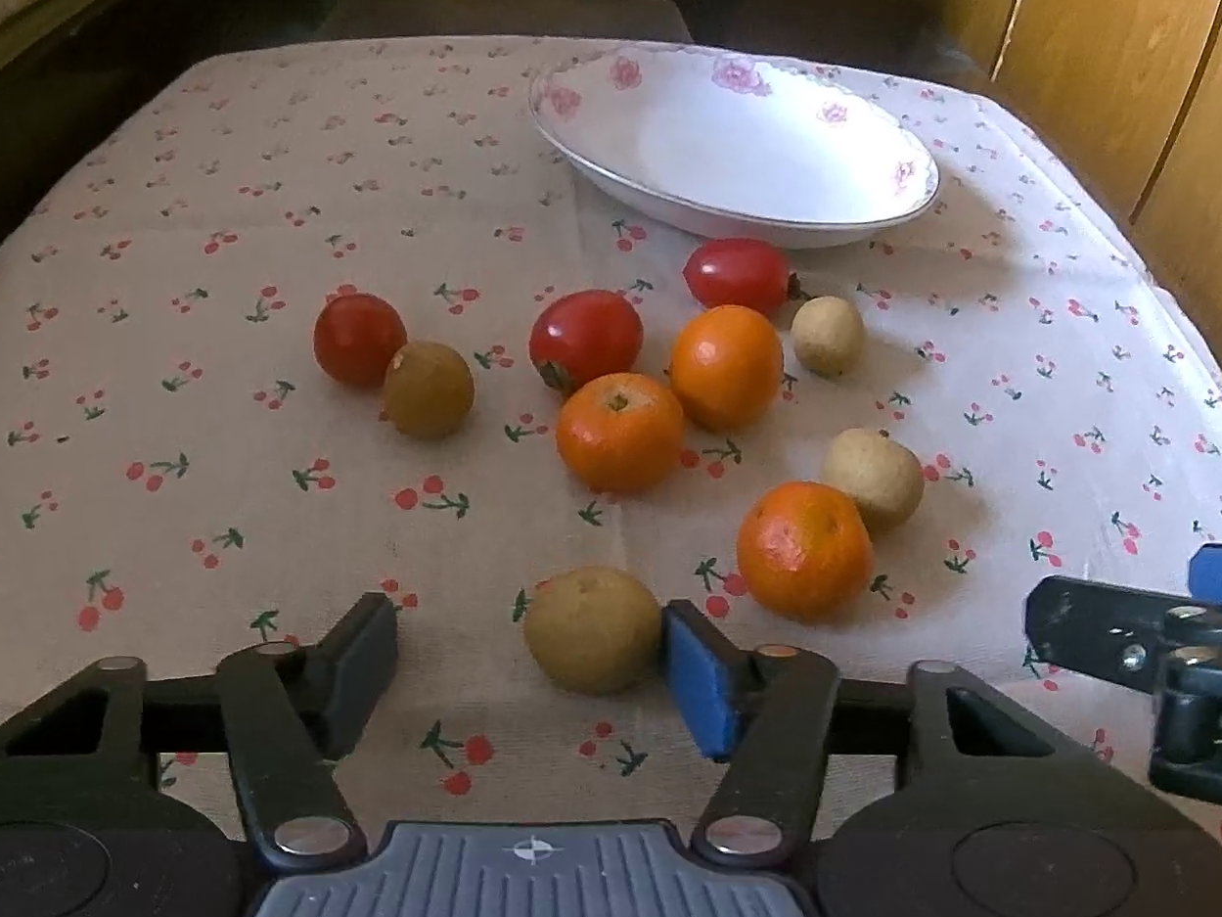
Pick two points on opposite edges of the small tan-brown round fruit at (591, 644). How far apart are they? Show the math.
Actual size ≈ 2.8 cm
Opposite edges: (591, 567), (591, 693)
Apparent size = 693 - 567 = 126 px
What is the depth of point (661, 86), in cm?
34.7
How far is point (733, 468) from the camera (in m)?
0.207
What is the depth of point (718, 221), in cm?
24.1
